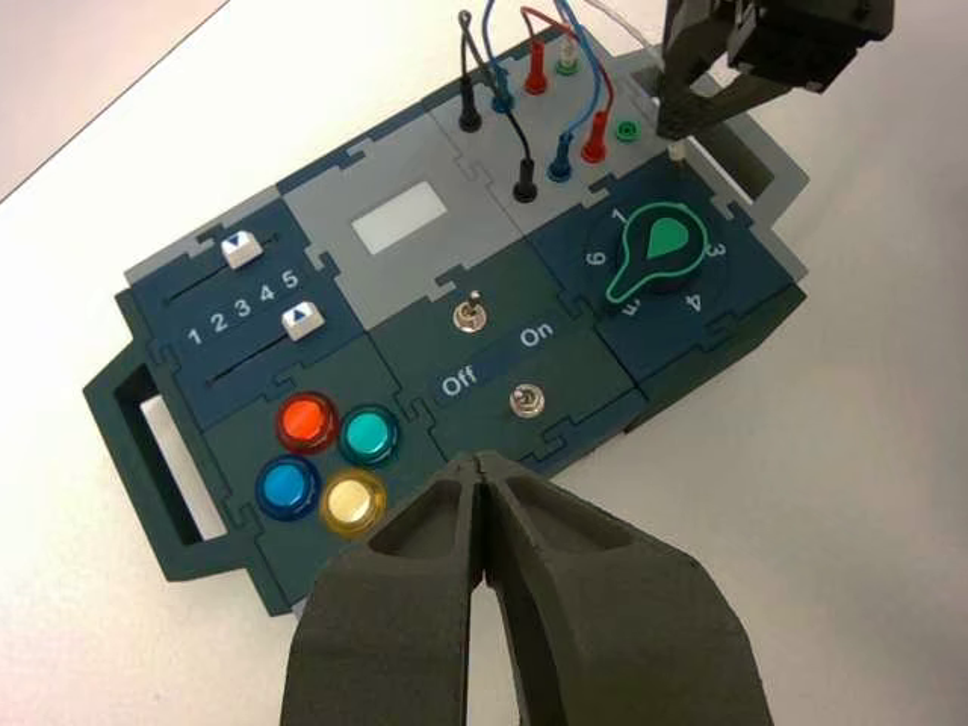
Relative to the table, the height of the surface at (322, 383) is 8.4 cm.
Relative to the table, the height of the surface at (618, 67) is 8.5 cm.
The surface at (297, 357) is 8.4 cm above the table.
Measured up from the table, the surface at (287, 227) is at 8.3 cm.
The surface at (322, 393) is 8.4 cm above the table.
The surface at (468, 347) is 8.5 cm above the table.
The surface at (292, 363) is 8.4 cm above the table.
